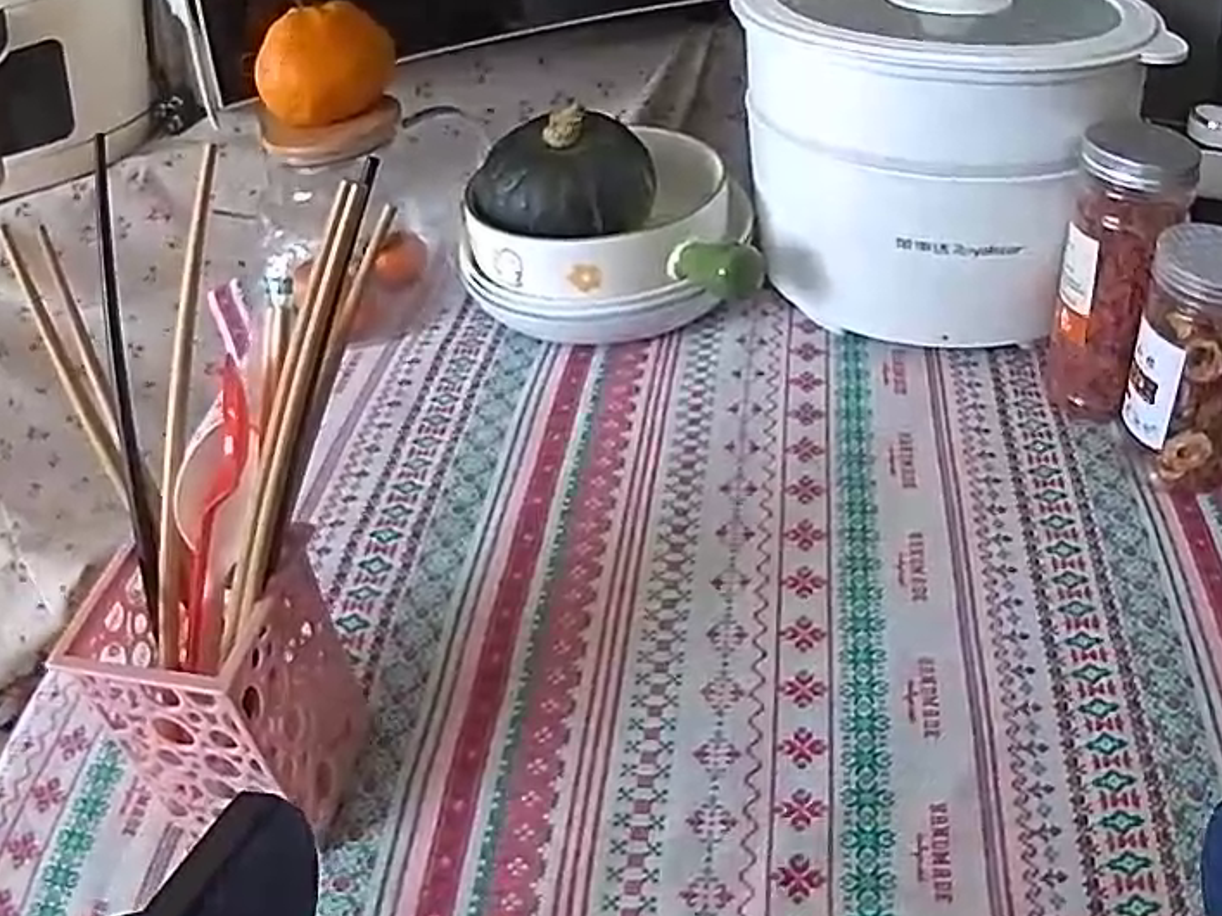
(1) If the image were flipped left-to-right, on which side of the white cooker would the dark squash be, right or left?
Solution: right
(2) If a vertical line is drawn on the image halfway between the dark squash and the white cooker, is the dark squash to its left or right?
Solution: left
